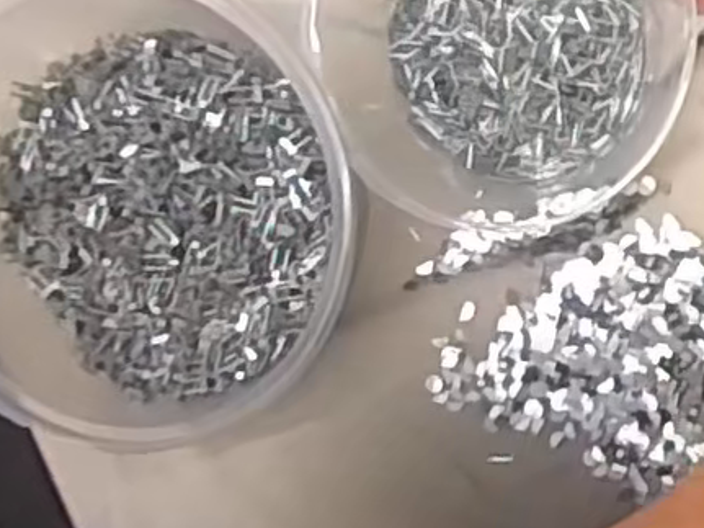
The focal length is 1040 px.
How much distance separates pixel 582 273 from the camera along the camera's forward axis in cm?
36.0

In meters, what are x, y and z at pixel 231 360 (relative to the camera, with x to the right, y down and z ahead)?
(-0.035, 0.030, 0.347)

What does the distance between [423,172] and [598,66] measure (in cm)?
7.3

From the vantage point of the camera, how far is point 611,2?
1.144ft

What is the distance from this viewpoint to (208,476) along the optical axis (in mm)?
406

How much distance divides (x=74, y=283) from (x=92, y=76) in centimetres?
6.7

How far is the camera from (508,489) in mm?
376

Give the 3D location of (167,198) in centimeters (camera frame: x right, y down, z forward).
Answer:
(-5.3, -2.0, 35.5)

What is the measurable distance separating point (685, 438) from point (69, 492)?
230 millimetres

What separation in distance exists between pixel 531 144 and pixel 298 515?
163 mm

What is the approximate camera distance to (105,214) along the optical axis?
0.360m

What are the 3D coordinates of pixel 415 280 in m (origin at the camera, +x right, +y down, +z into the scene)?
(0.025, 0.006, 0.391)

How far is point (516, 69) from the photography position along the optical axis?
357 millimetres

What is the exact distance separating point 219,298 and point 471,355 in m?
0.088

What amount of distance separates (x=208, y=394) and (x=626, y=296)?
0.460ft

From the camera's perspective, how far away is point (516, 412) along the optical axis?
0.371m

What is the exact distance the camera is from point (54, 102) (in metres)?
0.379

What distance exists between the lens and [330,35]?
38.3cm
